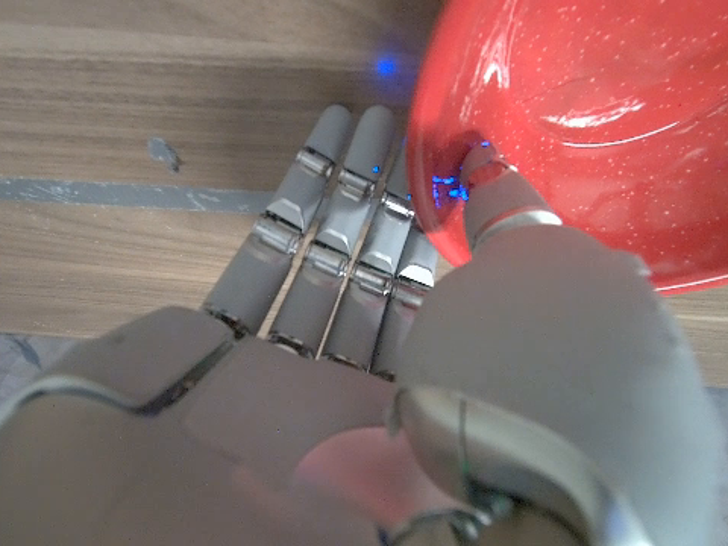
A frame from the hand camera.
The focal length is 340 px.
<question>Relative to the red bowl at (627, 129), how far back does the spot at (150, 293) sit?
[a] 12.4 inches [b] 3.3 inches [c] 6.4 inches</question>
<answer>[c]</answer>
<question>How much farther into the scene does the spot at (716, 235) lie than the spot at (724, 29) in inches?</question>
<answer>0.8 inches.</answer>
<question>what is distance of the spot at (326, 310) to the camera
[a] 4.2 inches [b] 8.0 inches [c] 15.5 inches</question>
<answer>[a]</answer>
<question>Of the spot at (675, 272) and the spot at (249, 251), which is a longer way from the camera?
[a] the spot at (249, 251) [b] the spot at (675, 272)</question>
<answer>[b]</answer>
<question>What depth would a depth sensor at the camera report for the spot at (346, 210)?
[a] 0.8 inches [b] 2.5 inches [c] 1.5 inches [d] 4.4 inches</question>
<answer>[d]</answer>
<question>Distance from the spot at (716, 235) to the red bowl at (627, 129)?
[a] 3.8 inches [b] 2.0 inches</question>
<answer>[b]</answer>
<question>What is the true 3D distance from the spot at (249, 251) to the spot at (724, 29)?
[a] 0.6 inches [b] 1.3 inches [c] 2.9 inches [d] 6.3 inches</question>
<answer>[d]</answer>
